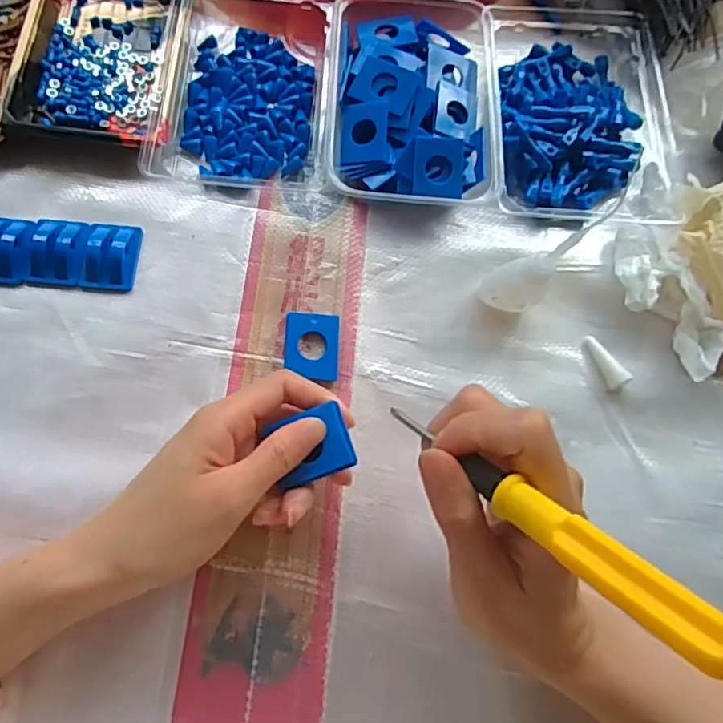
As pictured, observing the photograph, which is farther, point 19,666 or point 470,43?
point 470,43

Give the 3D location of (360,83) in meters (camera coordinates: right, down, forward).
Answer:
(-0.002, -0.190, 0.382)

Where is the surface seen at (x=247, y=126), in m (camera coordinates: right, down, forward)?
(-0.081, -0.166, 0.389)

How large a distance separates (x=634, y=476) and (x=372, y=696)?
19.0 cm

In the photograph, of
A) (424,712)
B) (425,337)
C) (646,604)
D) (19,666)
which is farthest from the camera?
(425,337)

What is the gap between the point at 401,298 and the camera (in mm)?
382

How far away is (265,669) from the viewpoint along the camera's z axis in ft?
1.050

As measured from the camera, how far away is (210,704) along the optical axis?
12.33 inches

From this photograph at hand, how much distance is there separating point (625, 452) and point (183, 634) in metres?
0.269

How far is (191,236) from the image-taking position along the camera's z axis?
0.371 metres

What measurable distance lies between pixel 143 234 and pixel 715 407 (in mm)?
374

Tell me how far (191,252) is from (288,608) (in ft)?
0.709

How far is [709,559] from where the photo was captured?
1.210ft

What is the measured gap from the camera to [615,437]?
38.2cm

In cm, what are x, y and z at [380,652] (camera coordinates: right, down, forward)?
(0.7, 14.8, 33.5)

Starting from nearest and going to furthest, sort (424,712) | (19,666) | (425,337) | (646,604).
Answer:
(646,604)
(19,666)
(424,712)
(425,337)

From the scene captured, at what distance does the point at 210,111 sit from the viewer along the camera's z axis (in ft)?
1.267

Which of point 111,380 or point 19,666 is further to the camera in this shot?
point 111,380

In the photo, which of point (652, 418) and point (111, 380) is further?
point (652, 418)

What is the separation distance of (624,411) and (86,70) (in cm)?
42.4

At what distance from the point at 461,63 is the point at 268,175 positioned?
0.163m

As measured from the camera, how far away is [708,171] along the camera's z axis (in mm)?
448

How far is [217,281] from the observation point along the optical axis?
36.8 centimetres
